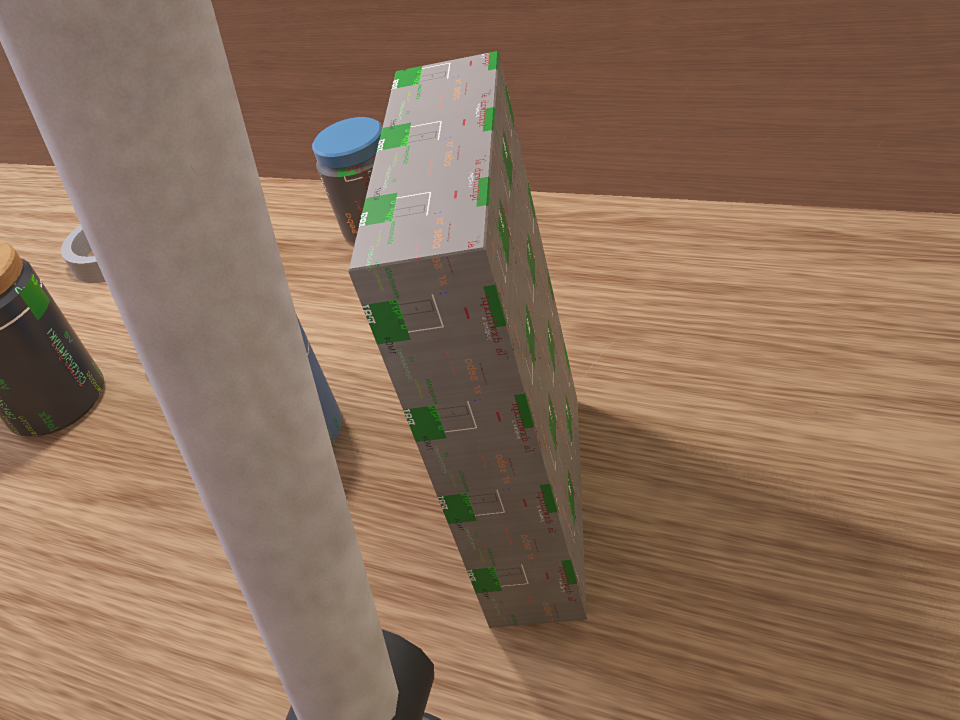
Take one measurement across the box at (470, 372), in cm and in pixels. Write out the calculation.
Actual span: about 30.8 cm
Edges: (403, 70), (527, 624)
Span in the image = sqrt((527 - 403)^2 + (624 - 70)^2) = 568 px
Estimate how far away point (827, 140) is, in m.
1.907
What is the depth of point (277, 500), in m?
0.286
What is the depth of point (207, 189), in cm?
21.5
